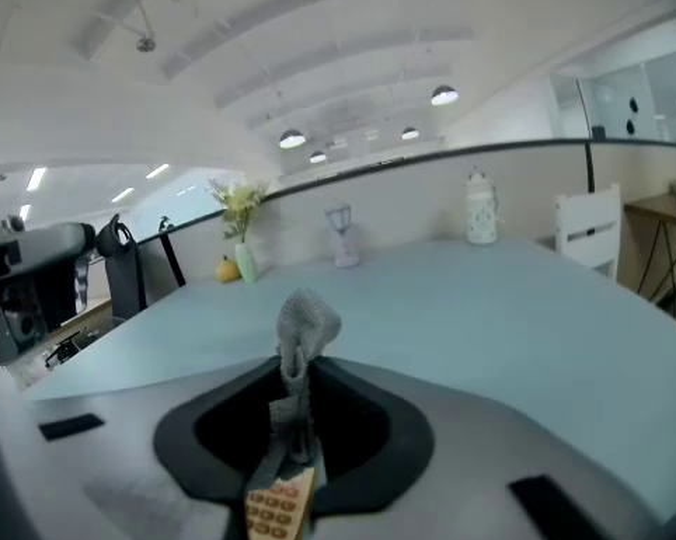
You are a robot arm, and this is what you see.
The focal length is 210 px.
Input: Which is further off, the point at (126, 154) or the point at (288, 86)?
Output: The point at (288, 86).
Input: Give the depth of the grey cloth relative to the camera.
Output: 0.11m.
